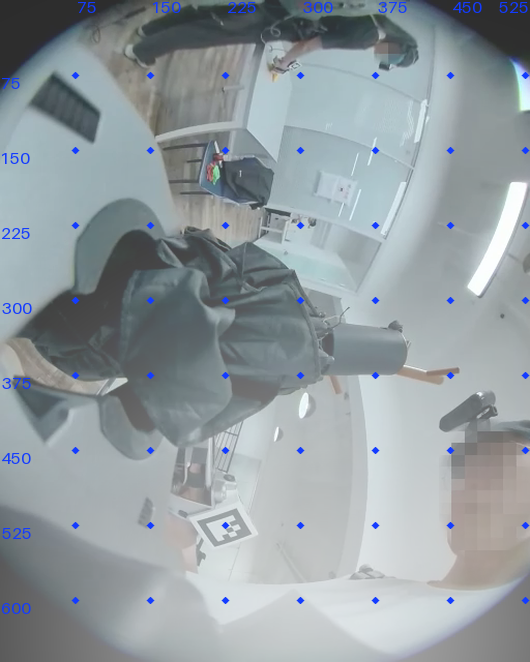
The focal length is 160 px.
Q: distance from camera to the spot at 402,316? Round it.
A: 2.2 m
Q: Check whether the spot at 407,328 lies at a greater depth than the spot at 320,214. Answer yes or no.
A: Yes
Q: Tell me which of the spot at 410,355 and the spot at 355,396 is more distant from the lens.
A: The spot at 410,355
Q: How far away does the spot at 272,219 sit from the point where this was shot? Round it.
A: 4.3 m
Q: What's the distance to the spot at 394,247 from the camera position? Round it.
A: 1.7 m
